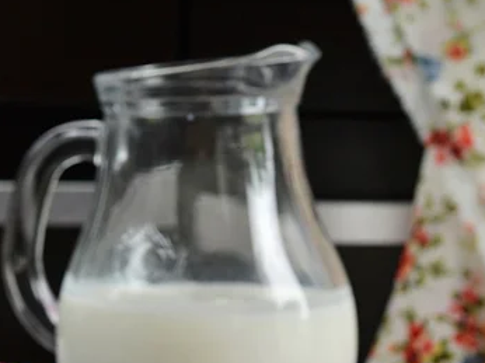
sensor-to-glass pitcher handle at column 35, row 222 distance ... 100.6 cm.
depth to the glass pitcher at column 192, row 266 ... 92.6 cm.
true distance the glass pitcher handle at column 35, row 222 to the spot at column 454, row 331 ... 34.3 cm.
the spot at column 440, row 88 depth value ... 122.4 cm.
